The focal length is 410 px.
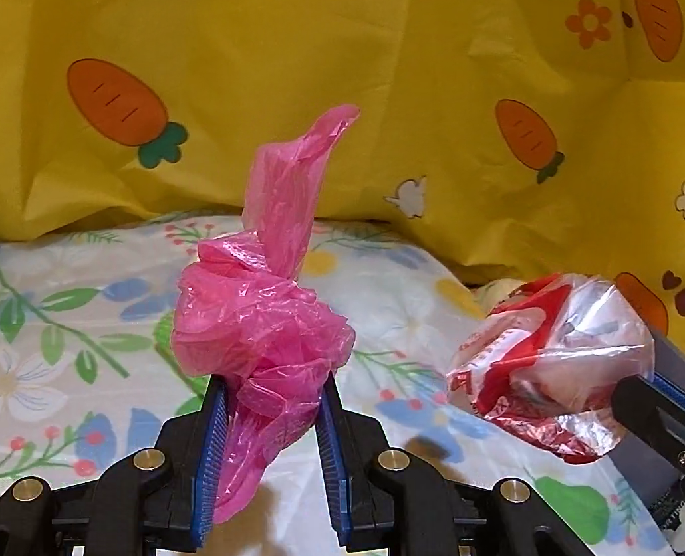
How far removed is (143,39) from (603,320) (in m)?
0.457

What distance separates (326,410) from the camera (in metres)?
0.097

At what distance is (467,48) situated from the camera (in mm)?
469

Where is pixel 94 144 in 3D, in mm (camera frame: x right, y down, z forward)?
(-273, -155, 376)

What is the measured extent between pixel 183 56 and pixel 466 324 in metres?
0.415

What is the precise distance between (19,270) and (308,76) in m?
0.350

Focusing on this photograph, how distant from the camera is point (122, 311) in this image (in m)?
0.318

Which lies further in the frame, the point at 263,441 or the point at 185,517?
the point at 263,441

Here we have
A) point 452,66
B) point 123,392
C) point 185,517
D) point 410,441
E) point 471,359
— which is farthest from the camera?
point 452,66

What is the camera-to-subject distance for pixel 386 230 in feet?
1.776

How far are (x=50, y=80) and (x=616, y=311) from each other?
47.1 centimetres

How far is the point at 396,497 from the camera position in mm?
71

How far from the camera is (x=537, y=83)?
502mm

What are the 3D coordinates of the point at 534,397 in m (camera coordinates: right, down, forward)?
(0.071, 0.042, 0.131)

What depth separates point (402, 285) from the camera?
43.7 cm

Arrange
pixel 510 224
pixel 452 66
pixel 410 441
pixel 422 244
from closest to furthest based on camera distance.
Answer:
1. pixel 410 441
2. pixel 452 66
3. pixel 422 244
4. pixel 510 224

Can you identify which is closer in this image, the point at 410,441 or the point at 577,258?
the point at 410,441

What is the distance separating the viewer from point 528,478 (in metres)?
0.269

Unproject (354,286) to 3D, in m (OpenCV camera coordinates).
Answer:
(0.012, 0.009, 0.417)

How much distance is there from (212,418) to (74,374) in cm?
23.1

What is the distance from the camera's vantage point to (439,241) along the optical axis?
562mm

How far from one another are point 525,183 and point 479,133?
126mm

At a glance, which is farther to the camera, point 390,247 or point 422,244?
point 422,244
